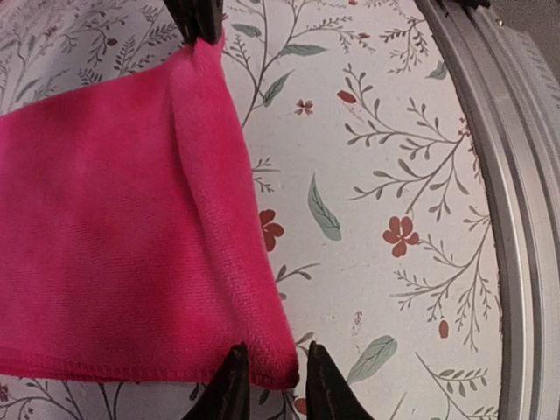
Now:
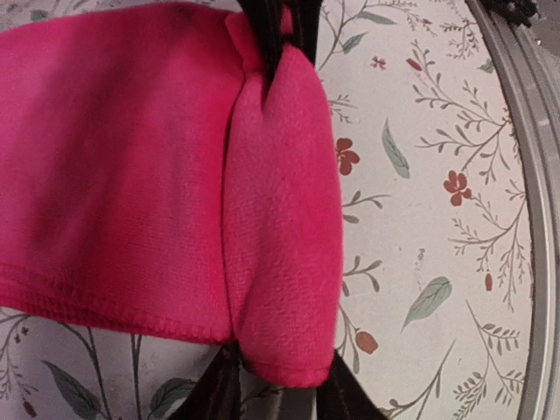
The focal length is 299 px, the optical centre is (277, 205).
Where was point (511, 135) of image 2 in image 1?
[470, 150]
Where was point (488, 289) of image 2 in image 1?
[444, 336]
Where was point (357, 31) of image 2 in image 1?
[280, 73]
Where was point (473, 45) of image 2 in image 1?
[421, 50]
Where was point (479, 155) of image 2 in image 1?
[429, 188]
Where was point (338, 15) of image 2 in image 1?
[259, 58]
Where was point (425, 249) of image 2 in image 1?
[363, 312]
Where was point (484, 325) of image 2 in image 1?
[440, 373]
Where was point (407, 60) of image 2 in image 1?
[338, 94]
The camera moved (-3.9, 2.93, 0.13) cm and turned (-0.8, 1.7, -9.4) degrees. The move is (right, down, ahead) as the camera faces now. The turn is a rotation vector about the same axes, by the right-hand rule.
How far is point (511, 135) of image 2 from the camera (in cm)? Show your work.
Same point in image 1: (470, 150)
Lens distortion: too large to triangulate
Depth by eye ≈ 14.8 cm
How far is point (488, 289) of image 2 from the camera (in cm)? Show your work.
Same point in image 1: (444, 336)
Lens distortion: too large to triangulate
Depth by eye ≈ 11.5 cm
